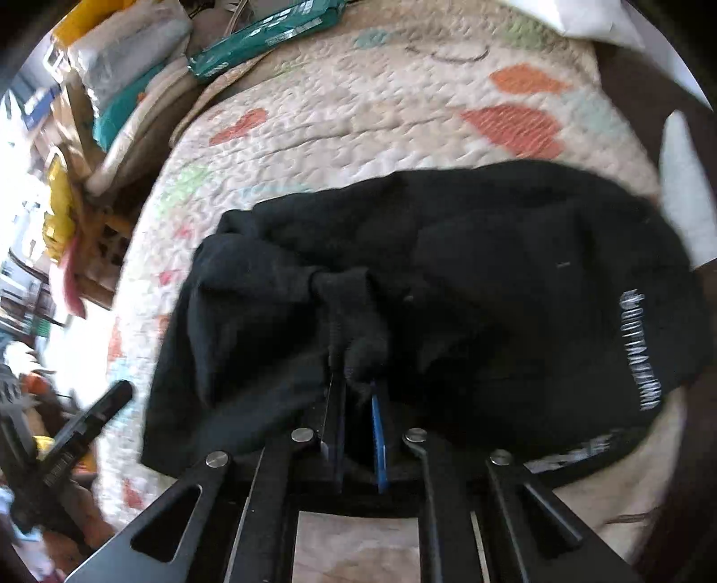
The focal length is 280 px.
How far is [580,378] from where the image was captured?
0.097 meters

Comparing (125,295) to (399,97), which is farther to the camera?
(125,295)

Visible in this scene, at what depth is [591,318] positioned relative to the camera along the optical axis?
0.099 m

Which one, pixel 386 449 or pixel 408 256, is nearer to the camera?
pixel 386 449

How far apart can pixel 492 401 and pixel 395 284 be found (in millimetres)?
72

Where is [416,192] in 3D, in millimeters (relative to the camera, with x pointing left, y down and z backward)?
(-36, -68, -148)

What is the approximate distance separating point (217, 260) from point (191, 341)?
2.09 inches

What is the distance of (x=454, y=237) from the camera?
0.131 metres

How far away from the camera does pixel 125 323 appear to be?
238mm

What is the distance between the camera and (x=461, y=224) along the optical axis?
0.432 ft

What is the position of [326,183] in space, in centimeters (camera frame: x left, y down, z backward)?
(2.3, -10.4, -21.1)

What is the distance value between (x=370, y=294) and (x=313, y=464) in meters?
0.080

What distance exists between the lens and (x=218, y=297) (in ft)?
0.475

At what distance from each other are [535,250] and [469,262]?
0.120ft

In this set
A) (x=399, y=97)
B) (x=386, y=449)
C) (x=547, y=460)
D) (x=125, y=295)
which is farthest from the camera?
(x=125, y=295)

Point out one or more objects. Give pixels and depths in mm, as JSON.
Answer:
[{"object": "quilted patchwork cover", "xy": [358, 112], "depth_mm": 225}, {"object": "black pants", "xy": [471, 278], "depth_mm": 122}]

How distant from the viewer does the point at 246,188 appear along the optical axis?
0.785ft

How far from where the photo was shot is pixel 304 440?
72 millimetres
